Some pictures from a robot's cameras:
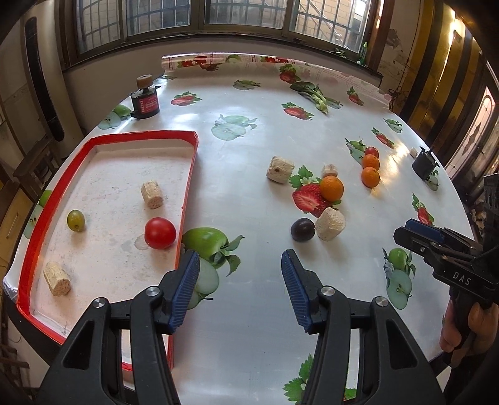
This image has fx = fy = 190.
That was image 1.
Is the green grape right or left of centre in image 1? left
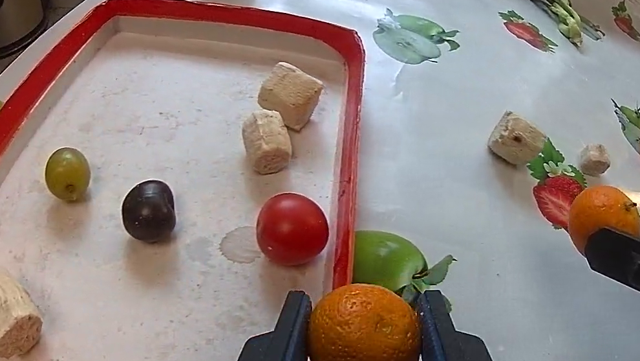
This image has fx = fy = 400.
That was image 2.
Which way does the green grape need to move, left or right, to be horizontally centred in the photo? right
